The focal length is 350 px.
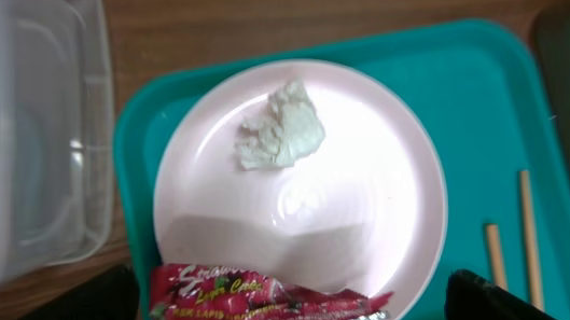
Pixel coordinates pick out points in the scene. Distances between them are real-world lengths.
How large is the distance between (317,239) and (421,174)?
0.274 feet

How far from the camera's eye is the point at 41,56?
23.2cm

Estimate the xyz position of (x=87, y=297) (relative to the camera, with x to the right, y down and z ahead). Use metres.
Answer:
(-0.041, 0.029, 0.074)

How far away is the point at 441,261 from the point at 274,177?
13.3 cm

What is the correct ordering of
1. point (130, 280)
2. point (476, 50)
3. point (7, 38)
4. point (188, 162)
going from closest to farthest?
point (130, 280)
point (7, 38)
point (188, 162)
point (476, 50)

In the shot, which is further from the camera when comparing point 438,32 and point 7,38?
point 438,32

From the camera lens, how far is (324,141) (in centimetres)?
24.0

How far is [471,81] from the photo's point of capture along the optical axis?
10.27 inches

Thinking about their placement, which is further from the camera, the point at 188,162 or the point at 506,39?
the point at 506,39

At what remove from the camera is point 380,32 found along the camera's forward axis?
0.861 ft

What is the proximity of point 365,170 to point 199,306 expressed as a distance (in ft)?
0.45

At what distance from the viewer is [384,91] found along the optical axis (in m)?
0.23

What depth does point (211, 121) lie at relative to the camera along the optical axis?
22.1cm

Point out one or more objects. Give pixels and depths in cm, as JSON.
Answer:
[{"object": "red-and-white wrapper", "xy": [261, 308], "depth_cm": 19.0}, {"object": "crumpled tissue", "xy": [283, 126], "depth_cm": 22.9}]

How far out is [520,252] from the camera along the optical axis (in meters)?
0.25

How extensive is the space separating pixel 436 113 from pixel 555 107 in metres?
0.10

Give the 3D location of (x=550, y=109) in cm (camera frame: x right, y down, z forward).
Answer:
(21.0, -4.0, 26.9)

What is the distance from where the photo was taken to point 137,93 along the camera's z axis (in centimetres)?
22.7
